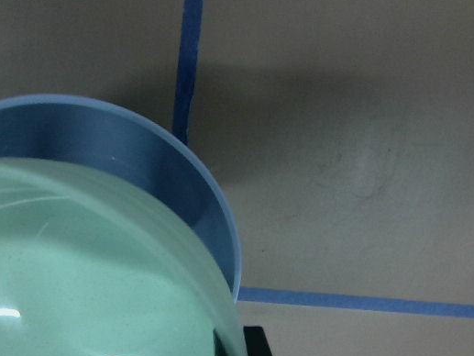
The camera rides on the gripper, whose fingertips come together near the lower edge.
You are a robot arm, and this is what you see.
(1) What two moves in the plane perpendicular to the gripper's axis would put the TCP in line with the green bowl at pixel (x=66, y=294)?
Solution: left 7.5 centimetres, up 1.2 centimetres
(2) Compute the distance along the gripper's forward axis from the finger tips to the green bowl.
Solution: around 3.0 centimetres
